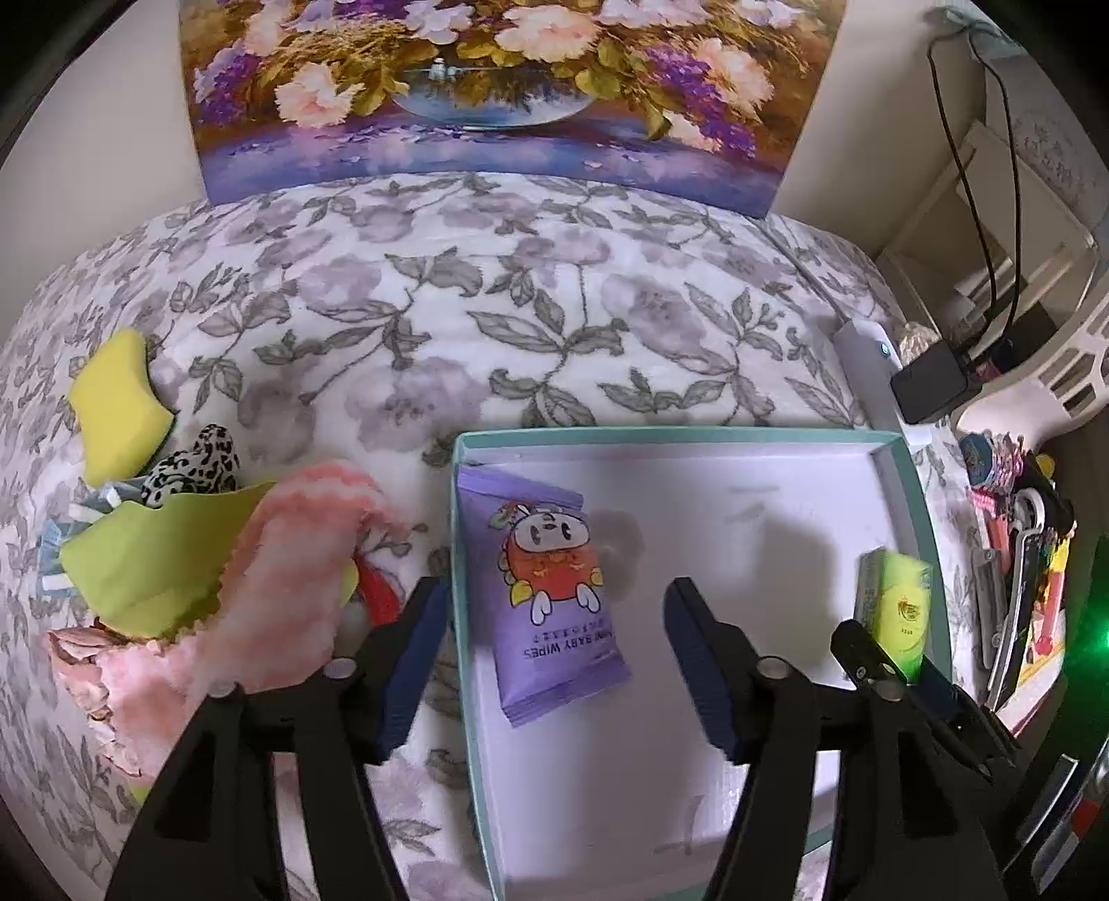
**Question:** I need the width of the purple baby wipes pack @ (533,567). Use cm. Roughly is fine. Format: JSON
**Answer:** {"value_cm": 5}

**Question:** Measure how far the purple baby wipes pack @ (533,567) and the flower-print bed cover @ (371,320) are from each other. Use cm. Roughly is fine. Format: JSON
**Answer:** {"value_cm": 18}

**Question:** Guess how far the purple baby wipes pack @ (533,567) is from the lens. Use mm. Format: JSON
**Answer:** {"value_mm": 160}

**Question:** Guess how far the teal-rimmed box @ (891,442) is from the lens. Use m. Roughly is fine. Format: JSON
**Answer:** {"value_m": 0.23}

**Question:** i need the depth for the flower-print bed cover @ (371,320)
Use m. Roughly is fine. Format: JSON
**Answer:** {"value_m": 0.23}

